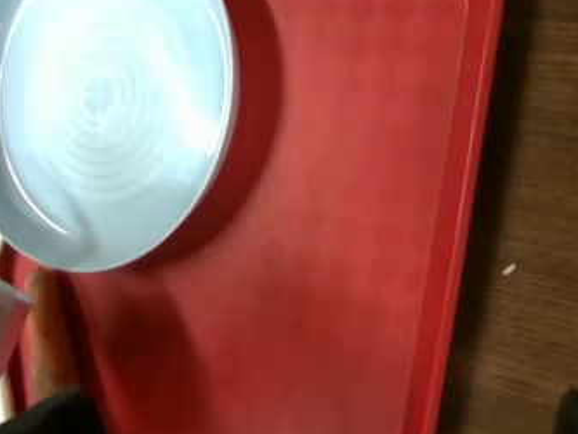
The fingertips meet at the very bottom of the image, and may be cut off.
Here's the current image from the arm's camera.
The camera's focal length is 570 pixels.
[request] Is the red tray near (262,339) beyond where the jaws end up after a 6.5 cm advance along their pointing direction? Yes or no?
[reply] Yes
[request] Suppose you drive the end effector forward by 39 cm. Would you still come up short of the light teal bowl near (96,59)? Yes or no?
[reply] No
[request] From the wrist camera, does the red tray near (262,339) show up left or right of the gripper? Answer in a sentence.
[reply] It's left for the red tray near (262,339).
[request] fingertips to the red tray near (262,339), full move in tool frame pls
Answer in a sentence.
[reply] Move the gripper 3.0 cm left, 9.8 cm down and 14.8 cm forward.
